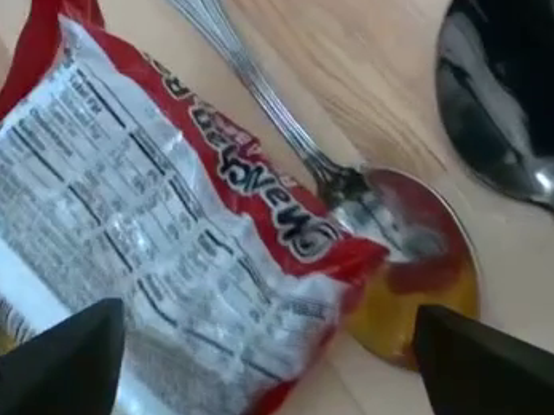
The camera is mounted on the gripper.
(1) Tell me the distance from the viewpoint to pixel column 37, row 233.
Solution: around 12.6cm
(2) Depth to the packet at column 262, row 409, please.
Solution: around 13.1cm
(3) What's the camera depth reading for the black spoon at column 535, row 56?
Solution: around 11.9cm
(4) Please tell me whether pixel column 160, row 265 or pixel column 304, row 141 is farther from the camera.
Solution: pixel column 304, row 141
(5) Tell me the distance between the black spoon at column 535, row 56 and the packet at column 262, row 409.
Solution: around 10.3cm
